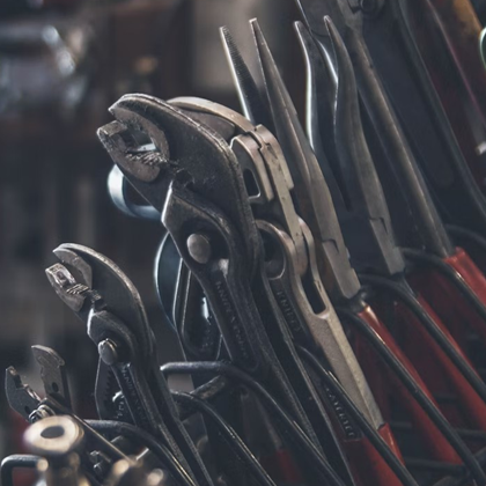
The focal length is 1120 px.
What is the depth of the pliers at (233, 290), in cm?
51.6
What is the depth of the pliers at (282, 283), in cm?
52.6
